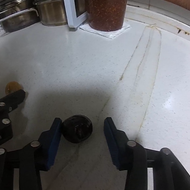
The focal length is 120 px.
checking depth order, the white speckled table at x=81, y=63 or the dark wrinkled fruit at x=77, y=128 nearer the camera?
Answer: The dark wrinkled fruit.
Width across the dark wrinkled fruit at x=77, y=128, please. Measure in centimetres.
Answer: 3.0cm.
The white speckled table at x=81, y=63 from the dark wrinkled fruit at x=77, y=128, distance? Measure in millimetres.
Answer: 118mm.
